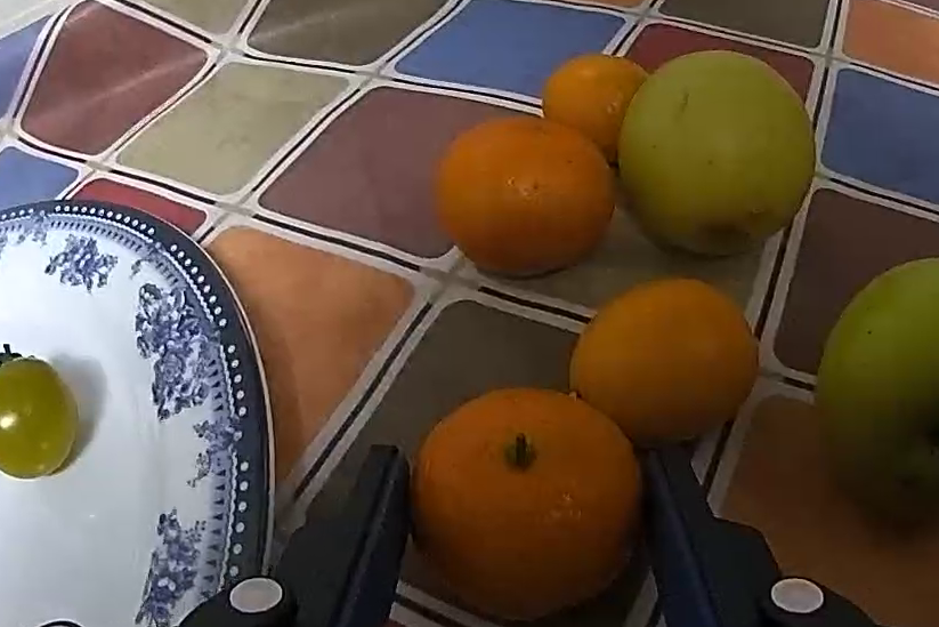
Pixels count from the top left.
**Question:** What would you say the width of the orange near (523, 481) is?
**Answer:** I'd put it at 3.6 cm.

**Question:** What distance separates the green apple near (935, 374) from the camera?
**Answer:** Roughly 10.2 cm from the viewpoint.

